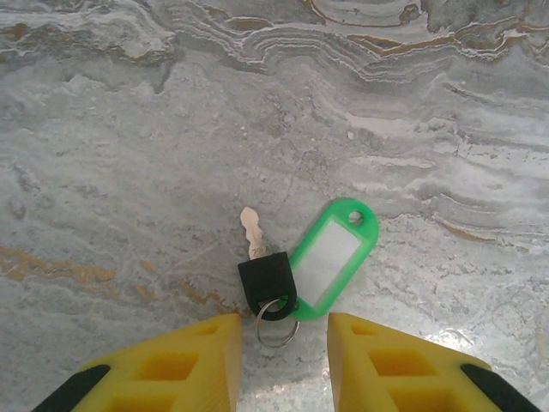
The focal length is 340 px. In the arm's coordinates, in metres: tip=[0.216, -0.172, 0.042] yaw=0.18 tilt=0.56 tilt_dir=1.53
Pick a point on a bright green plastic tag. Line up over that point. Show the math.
Bright green plastic tag: at (341, 238)
Where the gripper would land: (273, 314)
Offset right in the picture ≈ 0.025 m
Offset up in the picture ≈ 0.026 m
Picture right, in the arm's axes = (cos(yaw), sin(yaw)) = (cos(0.18), sin(0.18)) = (0.984, 0.179)
Picture up, in the arm's axes = (-sin(yaw), cos(yaw)) = (-0.179, 0.984)
Move = offset right · picture right + offset up · picture up = 0.025 · (0.984, 0.179) + 0.026 · (-0.179, 0.984) = (0.020, 0.030) m
New position = tip + move = (0.216, -0.172) + (0.020, 0.030) = (0.236, -0.142) m
Length of the move = √(0.020² + 0.030²) = 0.036 m
Lined up before moving (within 0.02 m)? 0.036 ≥ 0.02, so no
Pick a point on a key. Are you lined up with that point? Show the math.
Key: at (266, 275)
Where the gripper would land: (273, 314)
Offset right in the picture ≈ -0.003 m
Offset up in the picture ≈ 0.014 m
Picture right, in the arm's axes = (cos(yaw), sin(yaw)) = (cos(0.18), sin(0.18)) = (0.984, 0.179)
Picture up, in the arm's axes = (-sin(yaw), cos(yaw)) = (-0.179, 0.984)
Move = offset right · picture right + offset up · picture up = -0.003 · (0.984, 0.179) + 0.014 · (-0.179, 0.984) = (-0.005, 0.013) m
New position = tip + move = (0.216, -0.172) + (-0.005, 0.013) = (0.211, -0.159) m
Length of the move = √((-0.005)² + 0.013²) = 0.014 m
Lined up (within 0.02 m)? 0.014 < 0.02, so yes
